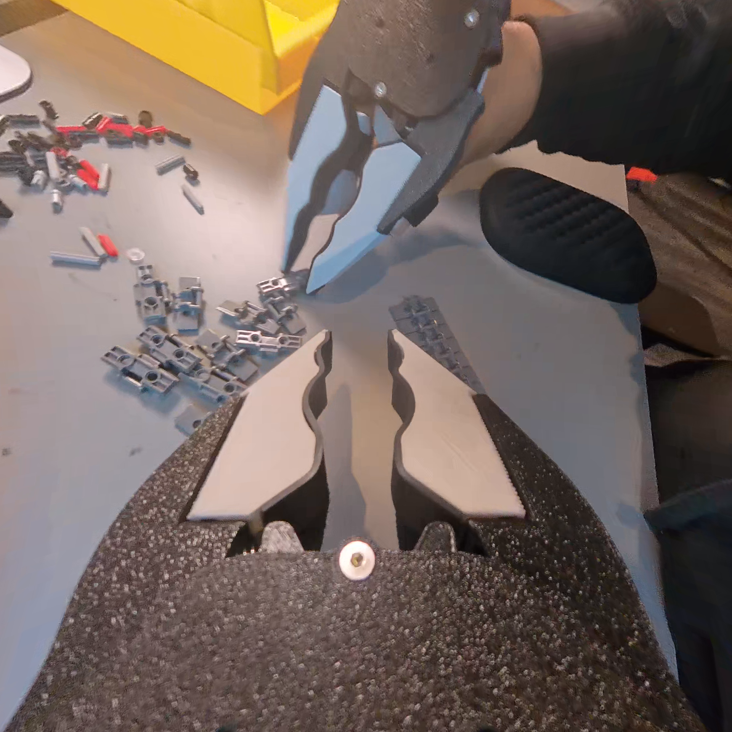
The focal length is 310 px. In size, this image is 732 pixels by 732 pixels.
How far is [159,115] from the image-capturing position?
9.63 inches

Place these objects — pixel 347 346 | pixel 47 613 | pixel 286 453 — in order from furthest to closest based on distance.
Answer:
pixel 347 346, pixel 47 613, pixel 286 453

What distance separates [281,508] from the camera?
0.214ft

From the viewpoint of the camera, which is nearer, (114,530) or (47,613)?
(114,530)

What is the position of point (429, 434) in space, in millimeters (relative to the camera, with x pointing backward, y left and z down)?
(-82, -17, 18)

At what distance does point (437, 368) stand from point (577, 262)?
250 millimetres

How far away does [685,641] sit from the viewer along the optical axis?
0.175 m

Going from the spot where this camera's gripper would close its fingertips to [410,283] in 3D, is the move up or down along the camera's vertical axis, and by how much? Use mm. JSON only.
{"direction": "up", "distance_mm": 50}

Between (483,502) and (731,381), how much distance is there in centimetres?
29.7

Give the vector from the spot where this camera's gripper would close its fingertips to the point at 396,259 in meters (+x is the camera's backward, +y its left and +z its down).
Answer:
(-0.094, -0.024, -0.072)

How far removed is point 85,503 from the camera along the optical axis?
0.139 m

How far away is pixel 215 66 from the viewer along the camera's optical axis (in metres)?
0.252

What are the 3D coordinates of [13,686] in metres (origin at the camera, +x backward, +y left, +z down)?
(-0.112, 0.129, 0.117)

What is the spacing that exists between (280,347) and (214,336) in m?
0.039

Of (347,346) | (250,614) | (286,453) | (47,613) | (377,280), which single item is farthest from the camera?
(377,280)

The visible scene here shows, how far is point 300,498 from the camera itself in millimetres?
68

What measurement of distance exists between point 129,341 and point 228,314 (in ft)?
0.176

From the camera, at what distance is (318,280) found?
200mm

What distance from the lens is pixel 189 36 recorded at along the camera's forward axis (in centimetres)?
24.1

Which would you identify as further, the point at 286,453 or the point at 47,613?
the point at 47,613

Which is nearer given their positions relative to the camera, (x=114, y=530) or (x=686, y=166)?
(x=114, y=530)

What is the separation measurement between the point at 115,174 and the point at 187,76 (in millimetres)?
137

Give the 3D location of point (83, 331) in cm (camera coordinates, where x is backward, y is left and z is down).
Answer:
(-16.8, 15.4, -1.9)

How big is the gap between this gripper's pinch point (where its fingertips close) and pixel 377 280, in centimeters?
9.6

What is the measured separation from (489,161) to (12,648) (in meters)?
0.483

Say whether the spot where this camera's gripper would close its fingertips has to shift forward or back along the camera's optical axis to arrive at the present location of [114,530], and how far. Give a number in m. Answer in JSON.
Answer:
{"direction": "back", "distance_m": 0.090}

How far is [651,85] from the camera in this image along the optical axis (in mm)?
200
